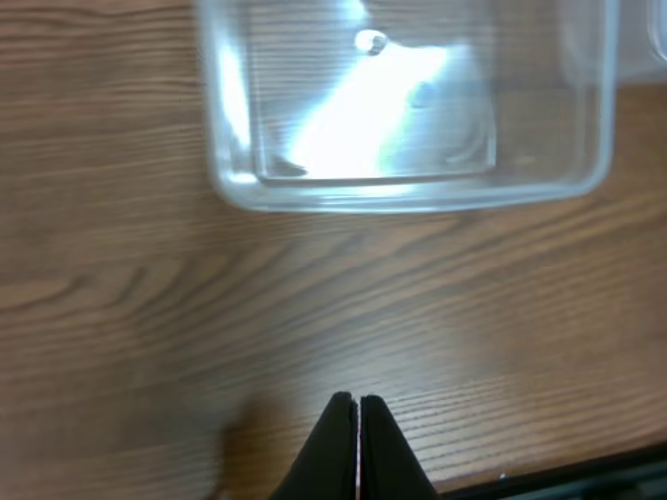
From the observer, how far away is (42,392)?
11.56 inches

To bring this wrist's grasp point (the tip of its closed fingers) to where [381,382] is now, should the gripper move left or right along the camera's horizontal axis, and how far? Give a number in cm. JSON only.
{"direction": "right", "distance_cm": 3.0}

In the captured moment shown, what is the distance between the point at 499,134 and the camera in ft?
0.982

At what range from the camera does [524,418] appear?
0.332 meters

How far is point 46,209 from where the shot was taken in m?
0.279

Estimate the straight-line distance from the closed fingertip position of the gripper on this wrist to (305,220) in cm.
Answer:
20.8

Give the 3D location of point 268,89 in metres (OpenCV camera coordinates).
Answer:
(-0.039, -0.099, 0.281)

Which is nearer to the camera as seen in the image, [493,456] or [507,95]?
[507,95]

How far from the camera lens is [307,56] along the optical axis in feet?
0.921

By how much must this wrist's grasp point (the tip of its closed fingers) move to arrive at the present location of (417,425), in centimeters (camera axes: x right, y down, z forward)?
(5.7, 9.3, 22.8)

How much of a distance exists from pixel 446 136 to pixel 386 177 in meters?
0.048

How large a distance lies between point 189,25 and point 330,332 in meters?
0.210

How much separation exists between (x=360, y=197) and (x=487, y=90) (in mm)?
111

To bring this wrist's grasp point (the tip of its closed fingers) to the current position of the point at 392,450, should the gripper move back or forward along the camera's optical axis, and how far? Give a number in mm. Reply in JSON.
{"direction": "back", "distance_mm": 28}

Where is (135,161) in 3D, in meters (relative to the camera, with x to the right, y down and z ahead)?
(-0.120, -0.054, 0.280)

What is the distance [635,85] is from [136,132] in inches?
13.21

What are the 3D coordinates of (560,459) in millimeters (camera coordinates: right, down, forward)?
(178, 164, 340)

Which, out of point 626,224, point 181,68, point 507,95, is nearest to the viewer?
point 181,68

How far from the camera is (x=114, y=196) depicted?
0.281 m

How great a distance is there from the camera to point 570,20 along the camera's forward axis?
29.3 cm

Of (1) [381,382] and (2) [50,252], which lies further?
(1) [381,382]

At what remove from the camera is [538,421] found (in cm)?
33.4

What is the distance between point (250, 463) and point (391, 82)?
10.76 inches

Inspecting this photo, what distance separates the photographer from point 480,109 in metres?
0.296

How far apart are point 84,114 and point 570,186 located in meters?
0.319

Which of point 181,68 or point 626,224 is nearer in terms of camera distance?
point 181,68

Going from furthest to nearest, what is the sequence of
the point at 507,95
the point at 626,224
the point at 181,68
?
the point at 626,224 → the point at 507,95 → the point at 181,68
